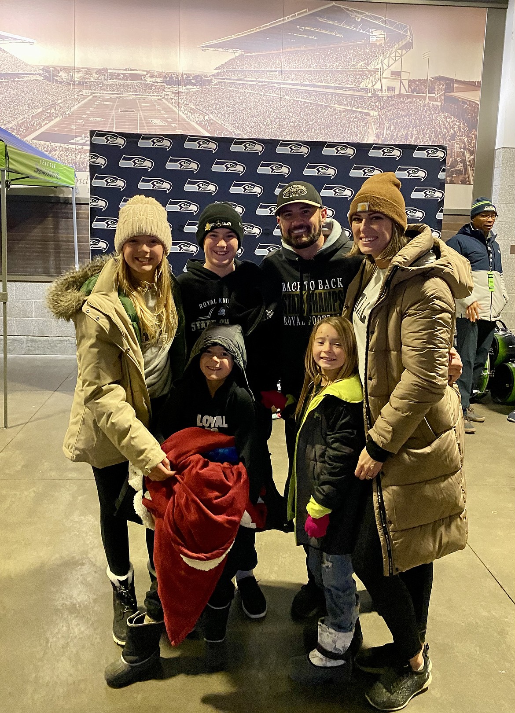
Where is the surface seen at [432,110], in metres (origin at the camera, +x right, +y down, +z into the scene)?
(2.47, -3.48, 7.88)

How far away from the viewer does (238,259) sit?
86.4 inches

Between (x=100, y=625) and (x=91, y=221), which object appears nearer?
(x=100, y=625)

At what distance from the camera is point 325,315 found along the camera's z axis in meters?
2.13

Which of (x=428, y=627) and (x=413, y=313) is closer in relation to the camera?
(x=413, y=313)

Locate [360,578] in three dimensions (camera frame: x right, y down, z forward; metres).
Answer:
(0.33, 0.71, 1.80)

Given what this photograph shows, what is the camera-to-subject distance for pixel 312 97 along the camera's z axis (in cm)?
778

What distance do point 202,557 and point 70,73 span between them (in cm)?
769

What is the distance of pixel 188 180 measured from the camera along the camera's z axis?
5836 mm

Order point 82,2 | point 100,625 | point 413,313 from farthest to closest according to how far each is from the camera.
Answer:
1. point 82,2
2. point 100,625
3. point 413,313

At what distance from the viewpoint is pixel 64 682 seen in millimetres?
1995

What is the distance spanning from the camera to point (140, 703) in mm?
1896

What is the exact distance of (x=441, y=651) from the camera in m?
2.22

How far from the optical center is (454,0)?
7.67 metres

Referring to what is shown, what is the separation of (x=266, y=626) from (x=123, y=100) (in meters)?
7.29

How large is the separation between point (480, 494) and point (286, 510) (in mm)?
2092

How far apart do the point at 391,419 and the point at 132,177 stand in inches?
191

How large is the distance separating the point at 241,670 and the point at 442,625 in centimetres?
91

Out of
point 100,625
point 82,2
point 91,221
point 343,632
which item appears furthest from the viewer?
point 82,2

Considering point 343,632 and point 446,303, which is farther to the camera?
point 343,632

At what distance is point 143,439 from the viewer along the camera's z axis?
179cm

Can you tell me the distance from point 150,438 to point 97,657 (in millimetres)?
976

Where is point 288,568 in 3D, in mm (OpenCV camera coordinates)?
(155, 1059, 2781)
